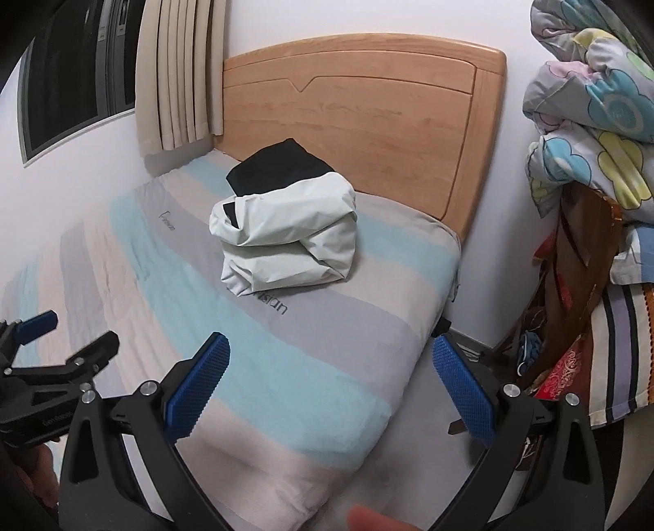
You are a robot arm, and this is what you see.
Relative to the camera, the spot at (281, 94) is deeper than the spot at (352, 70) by 7.1 inches.
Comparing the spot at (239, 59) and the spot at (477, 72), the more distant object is the spot at (239, 59).
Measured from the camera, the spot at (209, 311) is 17.6 inches away.
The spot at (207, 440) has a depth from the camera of 10.2 inches.
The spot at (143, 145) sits 32.2 inches from the camera.
